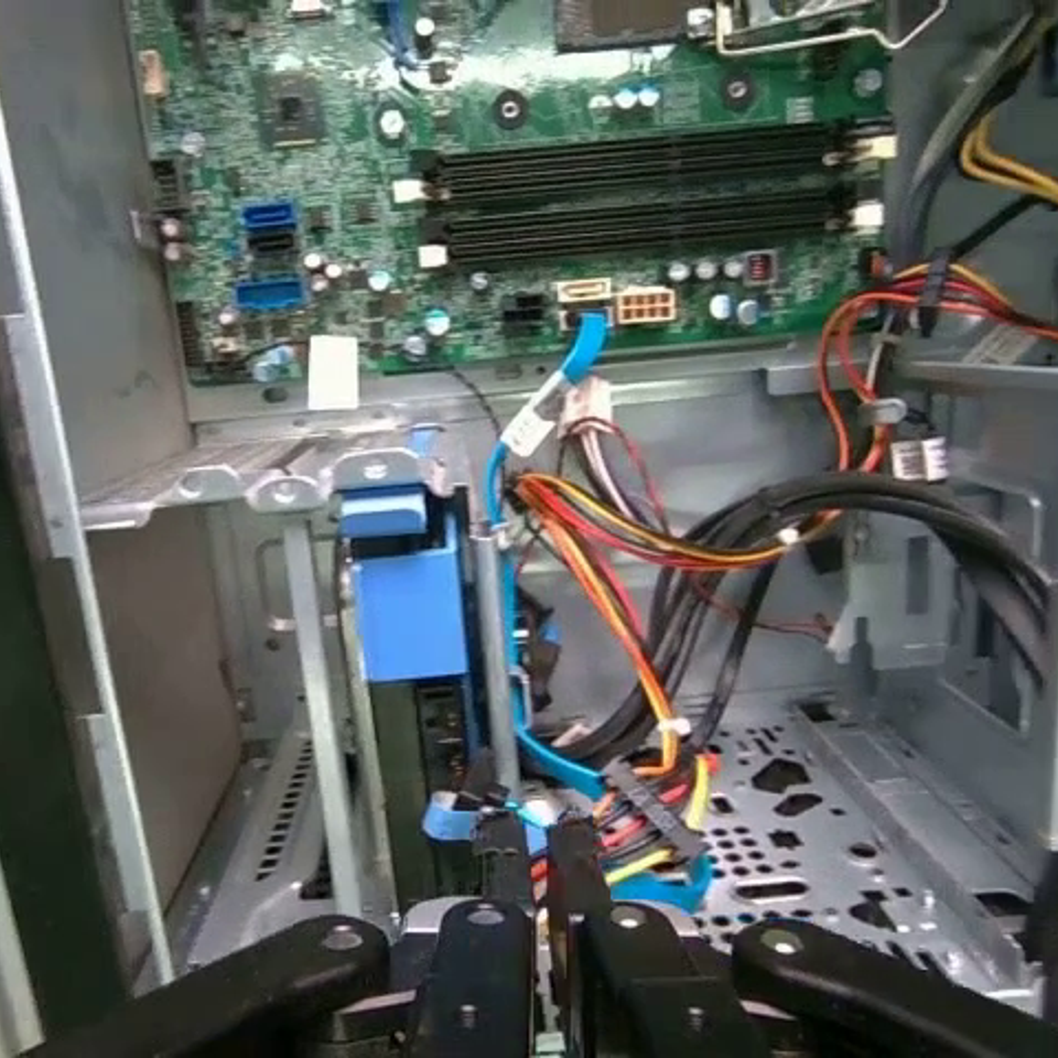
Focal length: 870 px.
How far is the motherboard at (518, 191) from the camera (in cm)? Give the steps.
Actual size ≈ 23.9 cm
Opposite edges: (155, 191), (878, 191)
Apparent size = 878 - 155 = 723 px
Distance = focal length · actual size / apparent size = 870 · 23.9 / 723 = 28.8 cm
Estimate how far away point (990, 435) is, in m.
0.256
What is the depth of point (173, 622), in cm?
28.4
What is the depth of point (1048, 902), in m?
0.214
